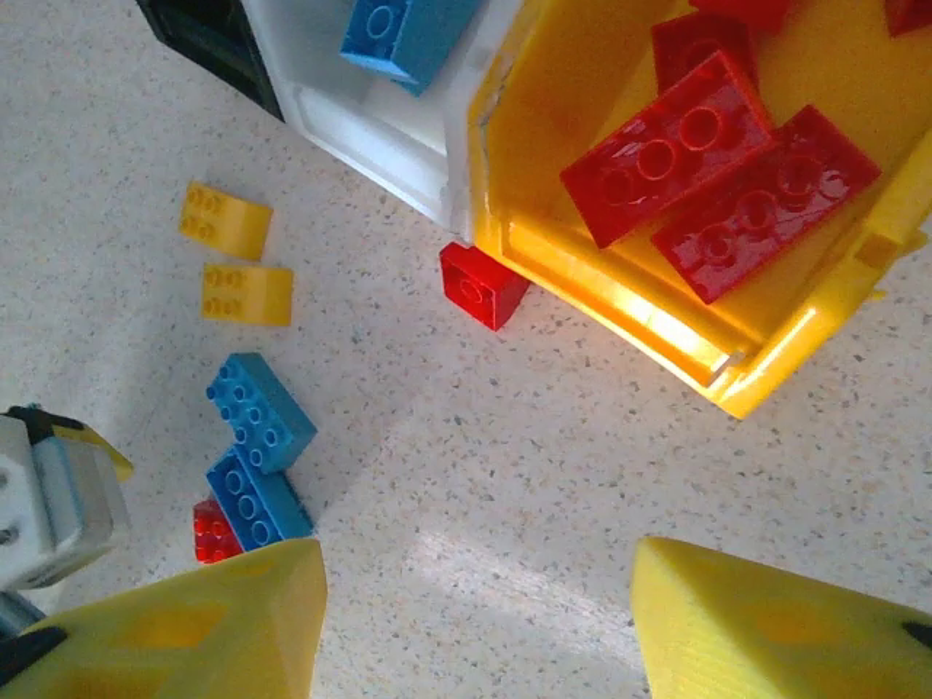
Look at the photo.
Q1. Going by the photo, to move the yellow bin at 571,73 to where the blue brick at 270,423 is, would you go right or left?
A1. left

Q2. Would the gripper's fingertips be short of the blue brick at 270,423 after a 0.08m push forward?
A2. yep

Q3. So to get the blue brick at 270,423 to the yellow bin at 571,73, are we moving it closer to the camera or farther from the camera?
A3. closer

